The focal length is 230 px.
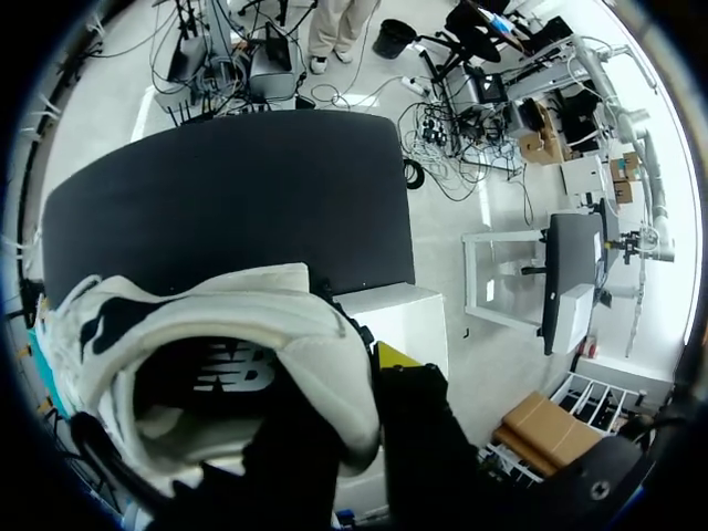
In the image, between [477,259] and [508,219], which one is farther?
[508,219]

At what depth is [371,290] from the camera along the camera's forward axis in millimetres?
459

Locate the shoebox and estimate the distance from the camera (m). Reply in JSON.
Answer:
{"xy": [412, 322], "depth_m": 0.354}

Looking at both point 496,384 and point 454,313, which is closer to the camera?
point 454,313

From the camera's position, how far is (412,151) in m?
1.343

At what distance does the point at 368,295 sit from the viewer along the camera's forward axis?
1.364ft

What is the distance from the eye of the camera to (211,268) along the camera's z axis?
0.381m

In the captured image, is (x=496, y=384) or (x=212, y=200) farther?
(x=496, y=384)

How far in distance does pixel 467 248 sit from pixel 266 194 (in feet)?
4.584

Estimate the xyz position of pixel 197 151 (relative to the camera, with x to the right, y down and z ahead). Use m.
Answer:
(-0.333, -0.225, 0.356)

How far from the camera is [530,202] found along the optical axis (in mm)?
1768

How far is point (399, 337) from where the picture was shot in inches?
13.77

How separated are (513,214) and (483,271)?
0.666m

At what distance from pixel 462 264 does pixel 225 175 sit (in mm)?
1502

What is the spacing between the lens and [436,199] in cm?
141.3

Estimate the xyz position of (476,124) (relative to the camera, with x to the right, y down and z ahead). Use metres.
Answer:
(0.868, -1.007, 1.357)

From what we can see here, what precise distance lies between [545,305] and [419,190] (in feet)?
3.263

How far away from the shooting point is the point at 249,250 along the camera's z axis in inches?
15.92

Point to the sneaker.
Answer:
(221, 331)
